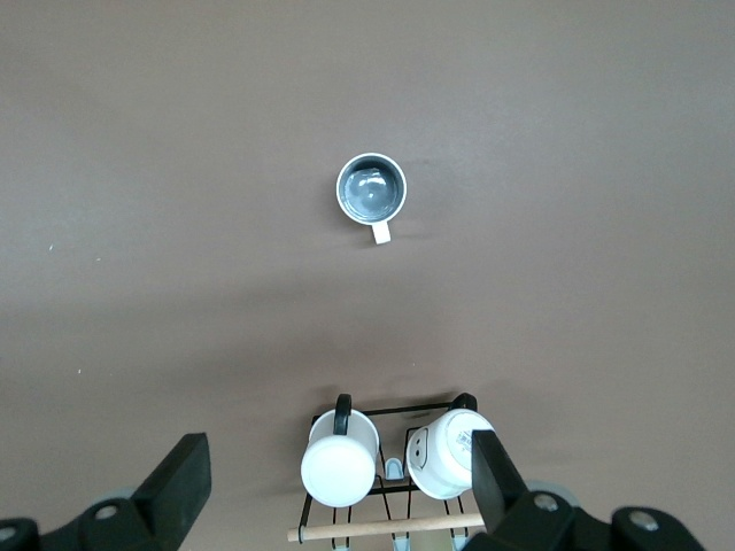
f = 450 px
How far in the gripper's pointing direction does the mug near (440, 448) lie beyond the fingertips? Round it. approximately 33 cm
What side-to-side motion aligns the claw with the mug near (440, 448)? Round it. 9 cm right
